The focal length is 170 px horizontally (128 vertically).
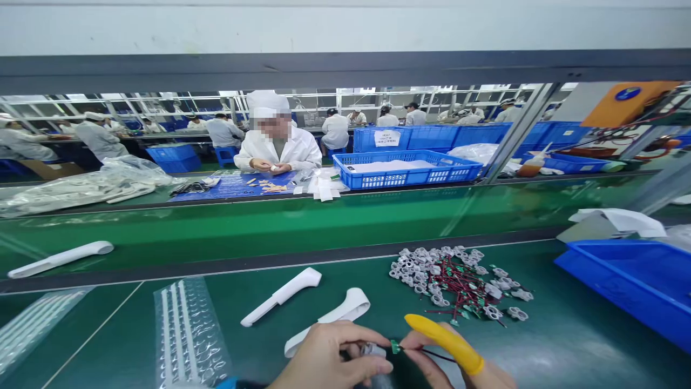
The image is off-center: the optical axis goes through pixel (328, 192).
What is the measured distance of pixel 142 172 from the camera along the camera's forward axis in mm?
708

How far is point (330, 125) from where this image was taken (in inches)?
112.86

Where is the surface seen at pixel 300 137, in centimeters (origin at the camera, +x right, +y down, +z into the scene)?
(-15.9, -41.3, 94.8)

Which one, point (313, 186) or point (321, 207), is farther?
point (313, 186)

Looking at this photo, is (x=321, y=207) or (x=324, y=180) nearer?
(x=321, y=207)

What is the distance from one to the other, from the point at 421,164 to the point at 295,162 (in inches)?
28.70

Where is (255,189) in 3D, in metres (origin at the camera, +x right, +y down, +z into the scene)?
(-0.320, -0.017, 0.729)

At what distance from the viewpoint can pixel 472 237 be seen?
41.9cm

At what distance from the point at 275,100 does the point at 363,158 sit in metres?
0.571

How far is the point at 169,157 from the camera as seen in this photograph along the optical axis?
271.2cm

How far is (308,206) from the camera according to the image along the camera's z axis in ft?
2.085

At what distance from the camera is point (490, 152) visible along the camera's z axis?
2.677 feet

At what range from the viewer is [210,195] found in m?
0.692

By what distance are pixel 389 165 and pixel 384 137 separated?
90.5cm

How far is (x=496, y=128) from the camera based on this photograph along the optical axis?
1.735m

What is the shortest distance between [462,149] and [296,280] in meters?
1.037

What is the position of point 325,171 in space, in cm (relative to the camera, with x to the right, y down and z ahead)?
(-1.5, -14.0, 84.3)

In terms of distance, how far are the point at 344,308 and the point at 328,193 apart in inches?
17.73

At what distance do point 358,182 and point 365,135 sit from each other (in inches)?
50.24

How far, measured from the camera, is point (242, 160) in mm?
959
